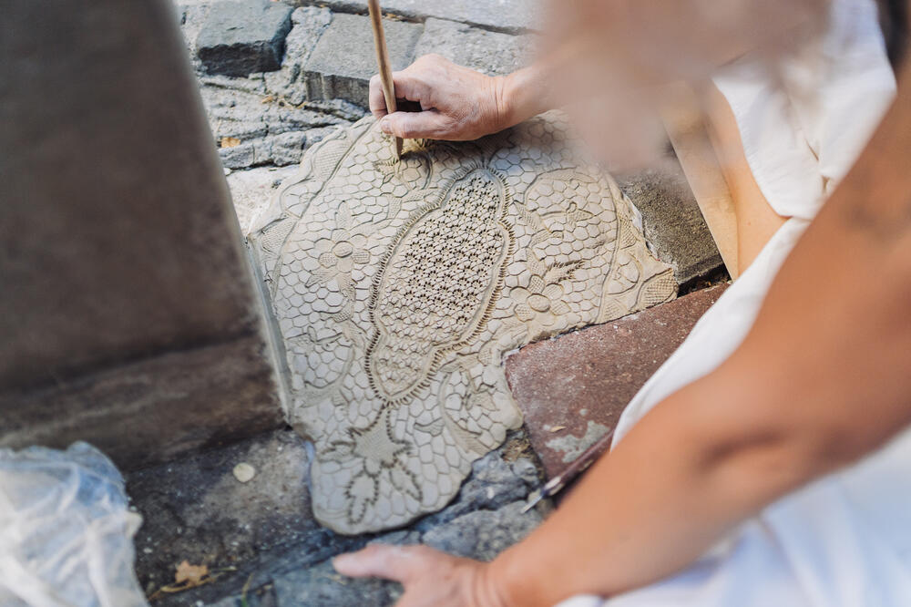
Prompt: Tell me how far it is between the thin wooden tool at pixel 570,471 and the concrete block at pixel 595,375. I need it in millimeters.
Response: 90

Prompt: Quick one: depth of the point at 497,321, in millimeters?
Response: 723

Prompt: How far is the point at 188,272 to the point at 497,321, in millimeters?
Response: 282

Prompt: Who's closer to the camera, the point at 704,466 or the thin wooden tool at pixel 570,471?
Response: point at 704,466

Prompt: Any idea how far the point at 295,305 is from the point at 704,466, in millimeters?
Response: 387

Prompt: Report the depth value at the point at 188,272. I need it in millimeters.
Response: 532

